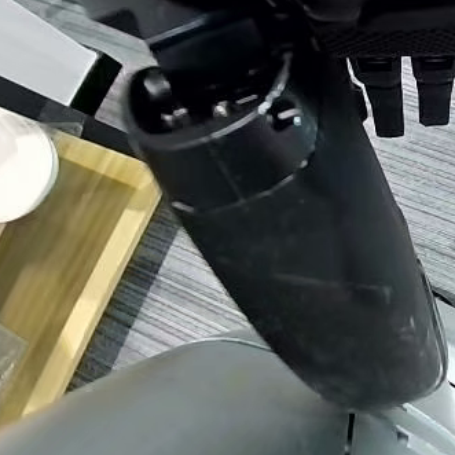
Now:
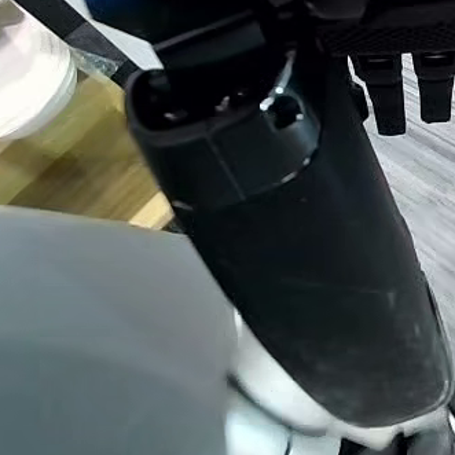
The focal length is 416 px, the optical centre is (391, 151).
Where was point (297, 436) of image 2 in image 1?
hidden
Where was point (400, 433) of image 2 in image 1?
hidden
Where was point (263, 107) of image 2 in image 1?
on the gripper
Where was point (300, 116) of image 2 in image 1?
on the gripper
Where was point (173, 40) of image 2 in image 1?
on the gripper
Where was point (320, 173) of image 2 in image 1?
on the gripper
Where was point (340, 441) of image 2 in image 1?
hidden
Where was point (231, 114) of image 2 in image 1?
on the gripper
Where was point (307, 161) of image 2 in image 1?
on the gripper
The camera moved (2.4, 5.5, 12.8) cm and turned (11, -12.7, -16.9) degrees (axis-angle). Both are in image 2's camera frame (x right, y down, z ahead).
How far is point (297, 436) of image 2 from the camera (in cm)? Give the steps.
Match in image 1: hidden, so can't triangulate
Depth by eye: about 15.3 cm
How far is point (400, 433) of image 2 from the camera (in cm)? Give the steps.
Match in image 1: hidden, so can't triangulate
Depth by eye: about 20.6 cm
